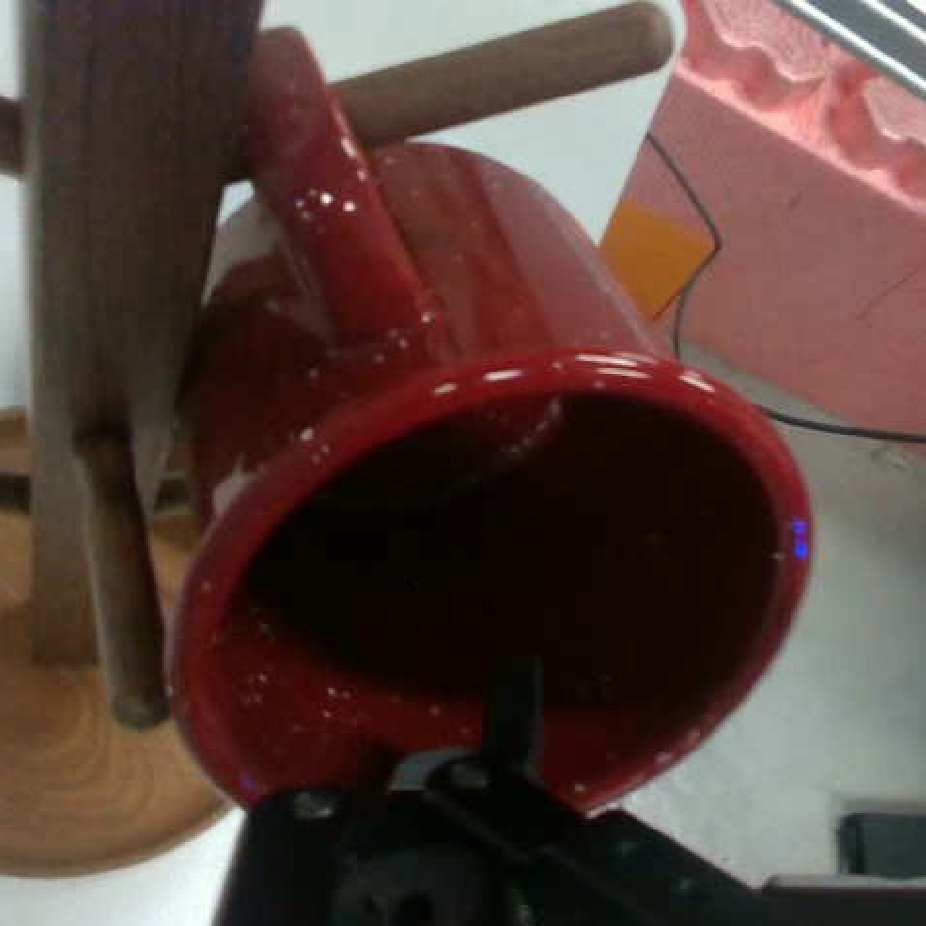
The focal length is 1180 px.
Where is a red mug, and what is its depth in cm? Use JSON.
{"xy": [461, 472], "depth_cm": 26.8}
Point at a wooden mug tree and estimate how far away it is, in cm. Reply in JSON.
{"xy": [119, 141], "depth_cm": 14.2}
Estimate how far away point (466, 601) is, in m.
0.253
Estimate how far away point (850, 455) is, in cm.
128.8
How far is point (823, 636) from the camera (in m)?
1.191
